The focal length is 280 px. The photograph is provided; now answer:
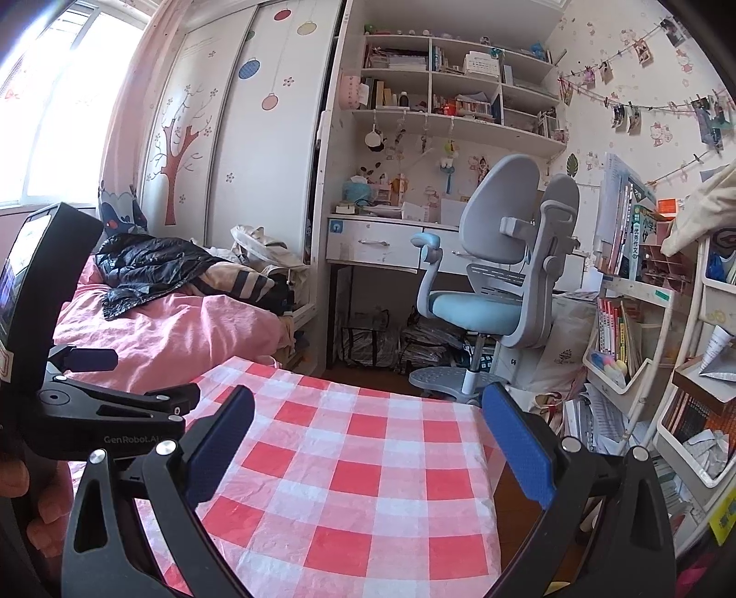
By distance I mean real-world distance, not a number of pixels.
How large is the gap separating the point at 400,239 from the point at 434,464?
0.982 m

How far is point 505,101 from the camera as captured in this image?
123.8cm

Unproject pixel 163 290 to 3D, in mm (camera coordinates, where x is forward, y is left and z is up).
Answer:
(648, 574, 52)

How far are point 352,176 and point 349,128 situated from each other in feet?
0.965

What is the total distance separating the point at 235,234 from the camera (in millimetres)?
1064

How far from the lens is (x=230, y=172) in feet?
3.879

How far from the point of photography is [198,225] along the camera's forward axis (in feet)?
4.079

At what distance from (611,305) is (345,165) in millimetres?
1310

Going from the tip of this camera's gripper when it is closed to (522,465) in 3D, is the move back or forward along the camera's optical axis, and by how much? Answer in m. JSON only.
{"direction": "back", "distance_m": 0.054}

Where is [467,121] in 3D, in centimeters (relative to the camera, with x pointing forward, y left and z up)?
(118.7, -52.7, 99.4)

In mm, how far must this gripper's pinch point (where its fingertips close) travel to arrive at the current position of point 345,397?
366

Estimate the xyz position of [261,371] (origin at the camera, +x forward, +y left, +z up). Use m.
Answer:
(0.522, 0.209, -0.122)

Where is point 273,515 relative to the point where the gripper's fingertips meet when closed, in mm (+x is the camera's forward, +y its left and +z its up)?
(95, 98, -177)

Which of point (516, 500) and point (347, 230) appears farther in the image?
point (347, 230)

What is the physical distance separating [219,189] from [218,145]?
255mm

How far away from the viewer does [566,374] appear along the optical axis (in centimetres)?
77.0

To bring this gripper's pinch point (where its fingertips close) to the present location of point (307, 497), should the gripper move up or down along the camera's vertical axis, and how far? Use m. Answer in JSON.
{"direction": "down", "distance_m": 0.171}

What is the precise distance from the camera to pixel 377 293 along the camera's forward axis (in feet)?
5.838

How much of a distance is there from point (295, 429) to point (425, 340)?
1210 millimetres

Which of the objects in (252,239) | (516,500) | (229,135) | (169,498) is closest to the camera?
(169,498)

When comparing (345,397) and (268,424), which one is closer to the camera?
(268,424)

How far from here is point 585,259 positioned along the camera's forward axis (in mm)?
1044

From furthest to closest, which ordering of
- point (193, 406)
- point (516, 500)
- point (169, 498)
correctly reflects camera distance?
point (516, 500) → point (193, 406) → point (169, 498)

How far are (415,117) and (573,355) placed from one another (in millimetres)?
1339

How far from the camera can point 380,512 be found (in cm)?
24.6

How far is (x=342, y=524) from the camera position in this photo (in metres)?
0.228

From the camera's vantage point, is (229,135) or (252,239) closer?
(252,239)
